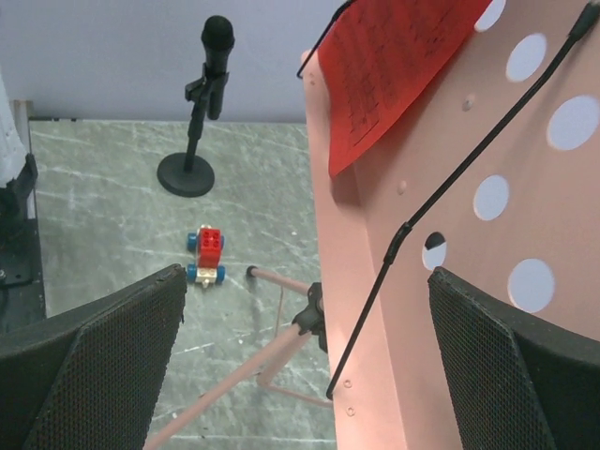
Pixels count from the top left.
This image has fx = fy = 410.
> How far does the spot at (252, 321) lie from the point of view of this shot, in centimetres?
68.6 cm
> Pick the farther one: the spot at (417, 252) or the spot at (278, 97).
the spot at (278, 97)
> How far is the spot at (208, 148) from where the picture was taken, in centimetres?
89.5 cm
